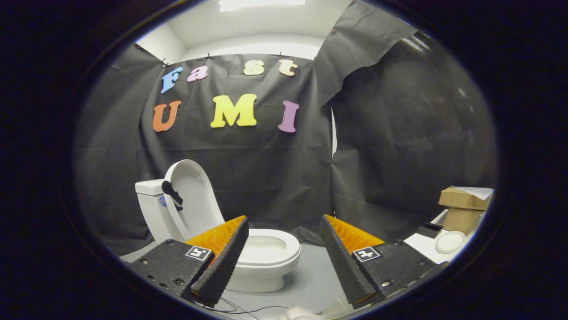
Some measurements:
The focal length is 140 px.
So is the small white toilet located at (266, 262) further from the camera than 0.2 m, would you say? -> yes
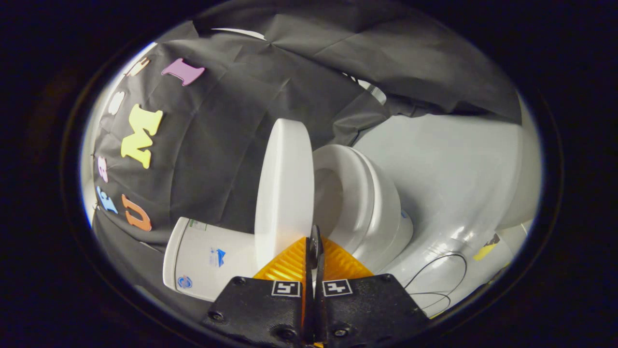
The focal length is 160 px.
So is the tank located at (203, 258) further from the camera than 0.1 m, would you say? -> yes
